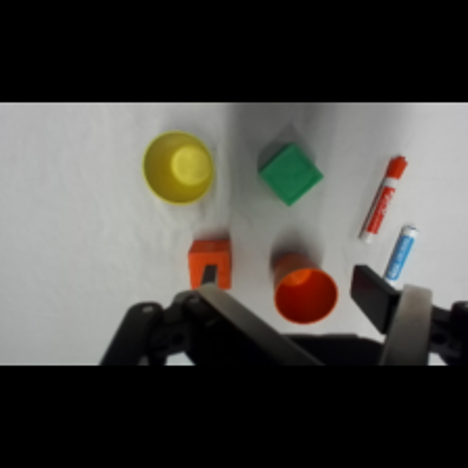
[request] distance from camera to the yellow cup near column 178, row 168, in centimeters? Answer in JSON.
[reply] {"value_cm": 35.3}
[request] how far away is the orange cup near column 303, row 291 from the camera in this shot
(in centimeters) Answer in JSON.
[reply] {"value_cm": 38.6}
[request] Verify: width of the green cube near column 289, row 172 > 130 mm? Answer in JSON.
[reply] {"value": false}
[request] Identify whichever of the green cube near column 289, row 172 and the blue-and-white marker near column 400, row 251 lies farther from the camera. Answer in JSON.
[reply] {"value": "blue-and-white marker"}
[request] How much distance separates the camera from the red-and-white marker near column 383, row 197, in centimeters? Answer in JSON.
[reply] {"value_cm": 35.0}
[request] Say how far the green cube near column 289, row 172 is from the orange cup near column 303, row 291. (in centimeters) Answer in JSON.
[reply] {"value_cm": 18.4}
